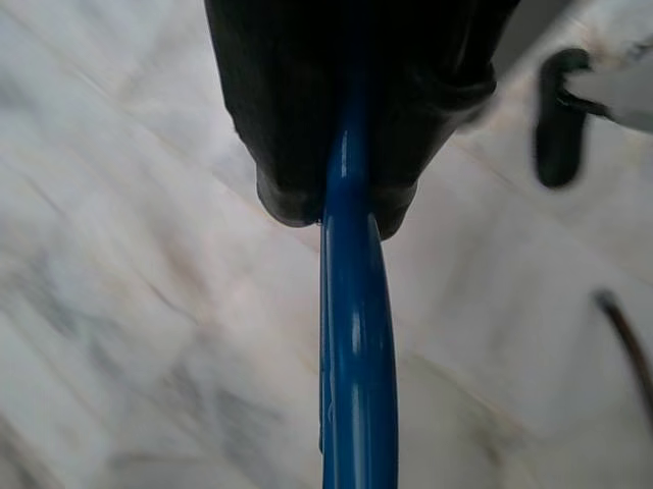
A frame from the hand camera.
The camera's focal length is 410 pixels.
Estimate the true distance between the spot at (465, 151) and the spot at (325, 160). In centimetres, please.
I get 49.2 cm.
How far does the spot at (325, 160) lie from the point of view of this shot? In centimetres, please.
About 7.0 cm.
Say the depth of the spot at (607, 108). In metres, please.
I'd say 0.431 m.
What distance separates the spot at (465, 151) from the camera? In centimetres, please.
Roughly 51.5 cm from the viewpoint.
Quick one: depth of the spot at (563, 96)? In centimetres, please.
Roughly 47.9 cm from the viewpoint.
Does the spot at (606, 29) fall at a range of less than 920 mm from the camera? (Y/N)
Y
